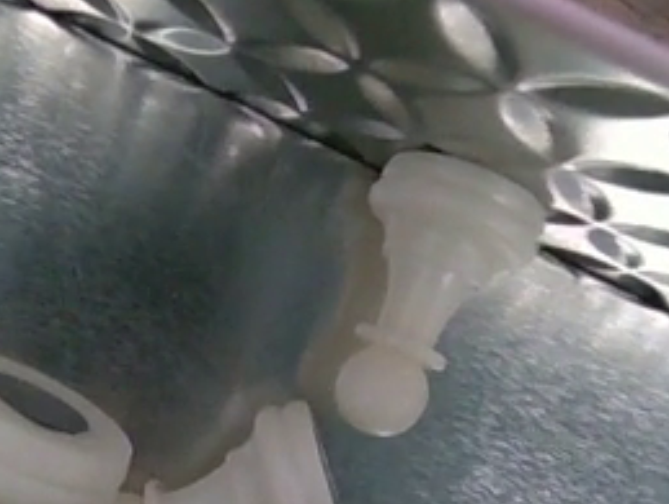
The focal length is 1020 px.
Q1. What's the distance between the surface at x=267, y=143 and the surface at x=530, y=249?
A1. About 1.1 in, straight-line.

Q2. Let me know the depth of the surface at x=639, y=187.
A2. Roughly 3.2 in.

Q3. How far away does the surface at x=251, y=249 sit from the point where this was shot?
A3. The surface at x=251, y=249 sits about 4.0 in away.

Q4. What's the camera depth reading for the surface at x=184, y=420?
A4. 3.9 in from the camera.

Q5. Depth to the surface at x=375, y=99, please.
A5. The surface at x=375, y=99 sits about 3.3 in away.

Q6. Based on this photo, what's the distance between the surface at x=639, y=187 and the surface at x=375, y=99?
A6. Around 0.8 in, point to point.

